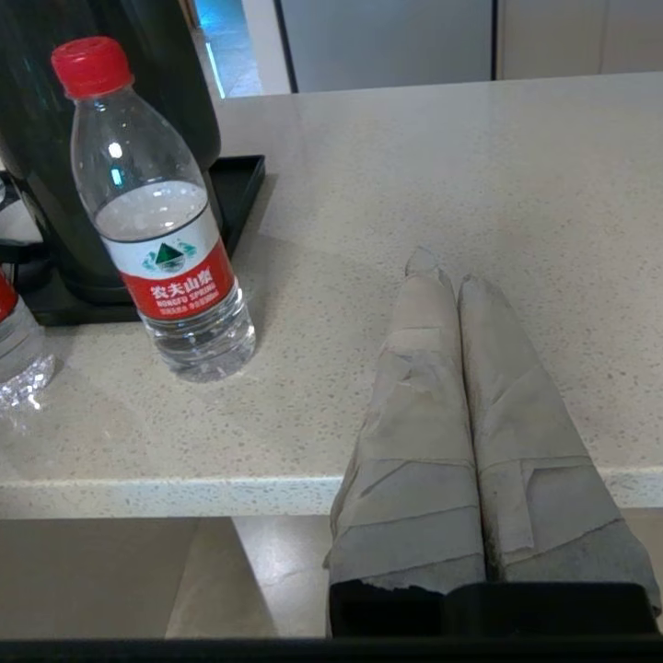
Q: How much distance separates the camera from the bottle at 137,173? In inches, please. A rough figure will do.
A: Around 12 in
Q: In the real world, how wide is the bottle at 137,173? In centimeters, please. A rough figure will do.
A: Around 6 cm
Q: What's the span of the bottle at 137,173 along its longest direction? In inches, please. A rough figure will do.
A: Around 8 in
